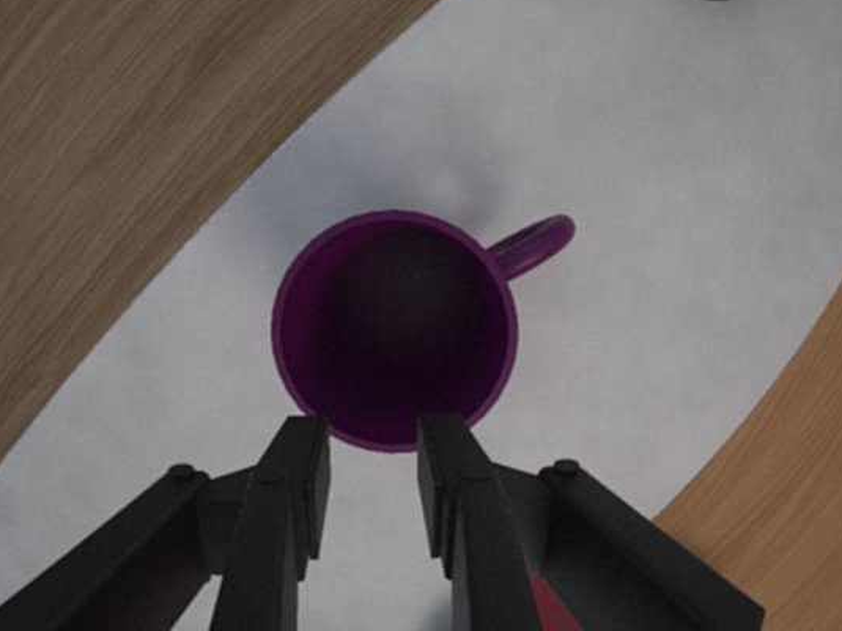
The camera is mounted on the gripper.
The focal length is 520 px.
To line up with the mug @ x=402, y=323, the gripper must shift right.
The lateral offset of pixel x=194, y=455 from the gripper fingertips is 100 millimeters left.
To line up with pixel x=435, y=79, the gripper must shift right.
